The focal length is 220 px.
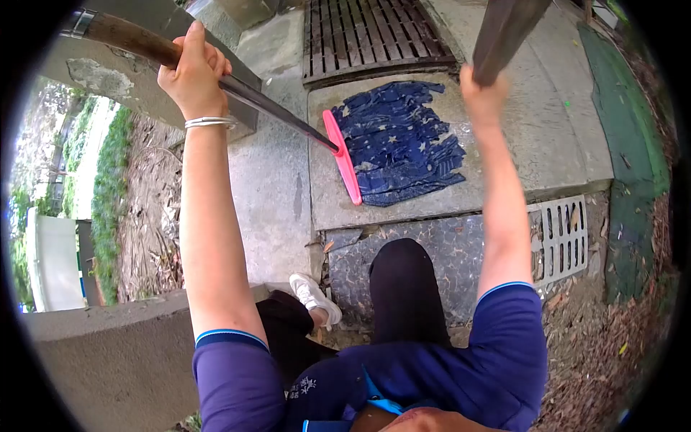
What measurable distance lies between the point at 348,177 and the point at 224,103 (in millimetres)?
573

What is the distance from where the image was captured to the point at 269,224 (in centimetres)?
87.7

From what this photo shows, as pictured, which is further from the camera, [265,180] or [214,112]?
[265,180]

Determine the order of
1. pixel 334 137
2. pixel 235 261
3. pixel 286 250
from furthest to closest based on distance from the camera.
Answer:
pixel 286 250 > pixel 334 137 > pixel 235 261

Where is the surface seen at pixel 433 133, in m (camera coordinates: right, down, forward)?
(0.302, -0.296, 0.716)

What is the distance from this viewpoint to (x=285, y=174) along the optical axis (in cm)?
87.3

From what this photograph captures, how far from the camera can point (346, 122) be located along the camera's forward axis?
772mm

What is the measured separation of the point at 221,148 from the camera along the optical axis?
0.209m

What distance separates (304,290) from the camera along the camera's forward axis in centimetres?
78.1

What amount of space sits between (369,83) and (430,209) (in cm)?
56.3

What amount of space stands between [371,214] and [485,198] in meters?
0.468

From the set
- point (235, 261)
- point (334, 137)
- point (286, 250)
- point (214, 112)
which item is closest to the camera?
point (214, 112)

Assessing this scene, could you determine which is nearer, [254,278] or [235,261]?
[235,261]

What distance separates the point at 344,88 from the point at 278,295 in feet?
2.712

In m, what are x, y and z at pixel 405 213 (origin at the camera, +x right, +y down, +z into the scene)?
(0.193, -0.008, 0.739)

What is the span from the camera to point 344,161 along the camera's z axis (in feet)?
2.436

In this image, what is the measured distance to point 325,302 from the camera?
2.576ft

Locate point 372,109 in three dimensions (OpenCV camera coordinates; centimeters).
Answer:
(9.0, -39.8, 76.4)

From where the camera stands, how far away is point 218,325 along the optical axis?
18.9 centimetres

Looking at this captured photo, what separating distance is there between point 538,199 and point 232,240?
3.251ft

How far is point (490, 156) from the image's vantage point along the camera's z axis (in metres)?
0.285

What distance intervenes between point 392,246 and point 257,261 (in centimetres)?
67.5

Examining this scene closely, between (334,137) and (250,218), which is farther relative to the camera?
(250,218)
